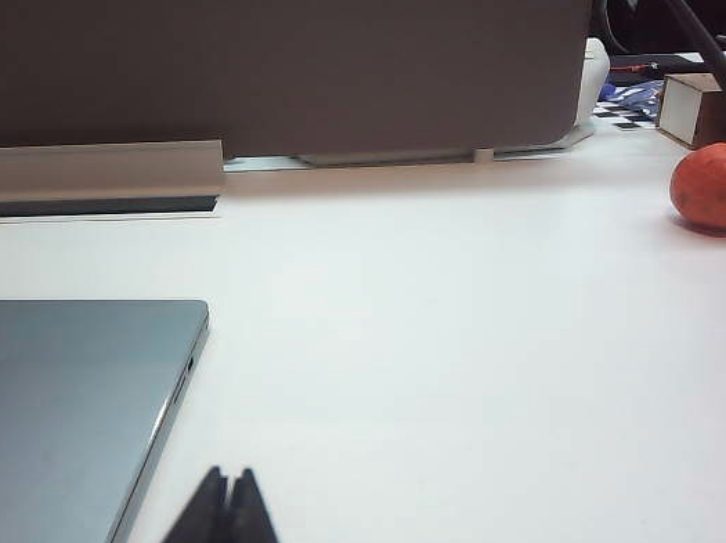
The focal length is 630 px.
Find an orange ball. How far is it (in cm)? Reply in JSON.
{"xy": [700, 176], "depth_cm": 56.0}
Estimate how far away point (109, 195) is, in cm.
75.9
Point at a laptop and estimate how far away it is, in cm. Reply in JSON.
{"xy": [8, 423], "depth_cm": 34.9}
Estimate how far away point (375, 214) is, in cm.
65.4
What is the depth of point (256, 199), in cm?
71.8
